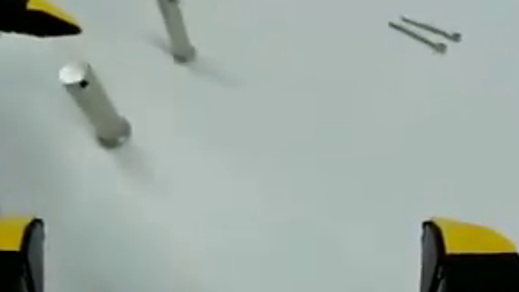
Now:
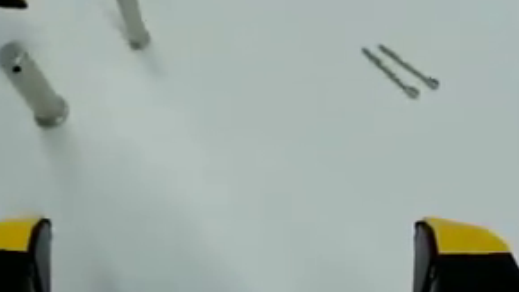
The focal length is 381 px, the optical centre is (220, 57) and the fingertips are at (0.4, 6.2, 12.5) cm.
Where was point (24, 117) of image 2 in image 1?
[85, 140]
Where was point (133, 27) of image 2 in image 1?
[178, 42]
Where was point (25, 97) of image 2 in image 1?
[88, 118]
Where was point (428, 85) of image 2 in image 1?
[452, 39]
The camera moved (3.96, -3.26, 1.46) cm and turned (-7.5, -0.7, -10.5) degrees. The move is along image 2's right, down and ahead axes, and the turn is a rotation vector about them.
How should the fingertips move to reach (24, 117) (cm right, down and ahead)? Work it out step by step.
Match in image 1: (85, 140)
Lens distortion: too large to triangulate
Depth by eye ≈ 24.0 cm
Right of the camera ≈ -13.8 cm
Down from the camera ≈ 4.2 cm
Offset = (right, down, depth) − fingertips = (-13.8, 4.2, 24.0) − (0.4, 6.2, 12.5) = (-14.2, -2.0, 11.5) cm
Would closing now pinch that exact spot? no
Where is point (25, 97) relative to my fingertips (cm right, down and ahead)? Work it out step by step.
Match in image 1: (88, 118)
Lens distortion: too large to triangulate
Depth by eye ≈ 21.2 cm
Right of the camera ≈ -12.0 cm
Down from the camera ≈ 2.5 cm
Offset = (right, down, depth) − fingertips = (-12.0, 2.5, 21.2) − (0.4, 6.2, 12.5) = (-12.4, -3.7, 8.7) cm
Would closing now pinch that exact spot? no
